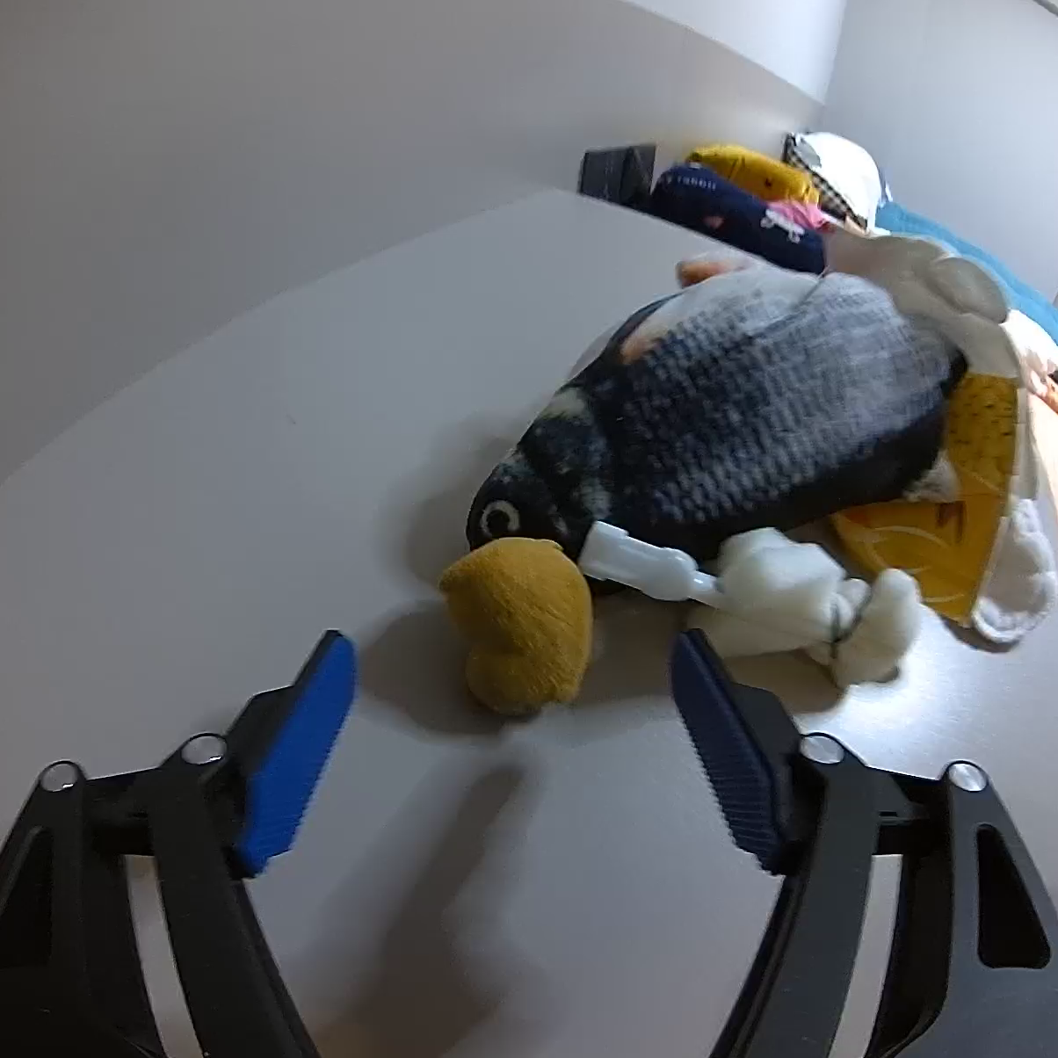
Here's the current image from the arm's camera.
required jaw opening for the mustard-brown plush located at <515, 596>: 32 mm.
the mustard-brown plush located at <515, 596> distance to camera: 125 mm.
